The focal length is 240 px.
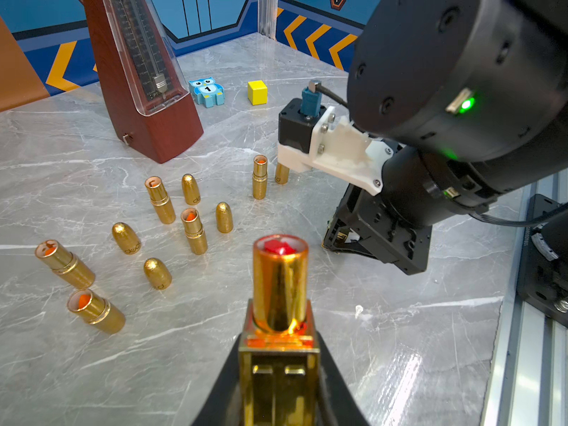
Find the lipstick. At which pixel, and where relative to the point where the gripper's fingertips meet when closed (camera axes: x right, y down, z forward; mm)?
(280, 288), offset (0, -29, -29)

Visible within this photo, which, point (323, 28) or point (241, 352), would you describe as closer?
point (241, 352)

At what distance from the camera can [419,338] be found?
0.24 m

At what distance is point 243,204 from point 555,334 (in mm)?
369

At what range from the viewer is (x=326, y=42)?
26.11 inches

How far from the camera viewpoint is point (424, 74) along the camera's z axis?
0.09 meters

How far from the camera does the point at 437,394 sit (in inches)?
8.52

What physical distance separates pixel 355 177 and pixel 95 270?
0.27 meters

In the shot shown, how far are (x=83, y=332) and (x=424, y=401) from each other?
30.5cm

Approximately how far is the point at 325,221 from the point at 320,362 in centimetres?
25.0

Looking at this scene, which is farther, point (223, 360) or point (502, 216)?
point (502, 216)

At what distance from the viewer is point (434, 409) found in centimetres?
21.0

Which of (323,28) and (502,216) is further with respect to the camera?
(323,28)

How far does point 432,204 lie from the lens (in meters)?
0.16

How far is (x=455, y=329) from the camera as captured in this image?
25.1 cm

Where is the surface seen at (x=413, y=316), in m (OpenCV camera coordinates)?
(0.134, 0.101, 0.253)

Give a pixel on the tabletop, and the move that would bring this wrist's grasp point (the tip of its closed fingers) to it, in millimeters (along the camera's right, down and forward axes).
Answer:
(407, 332), offset (125, 63, 148)

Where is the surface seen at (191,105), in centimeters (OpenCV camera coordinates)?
(-13.6, -14.8, 34.5)

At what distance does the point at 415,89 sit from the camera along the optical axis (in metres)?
0.09
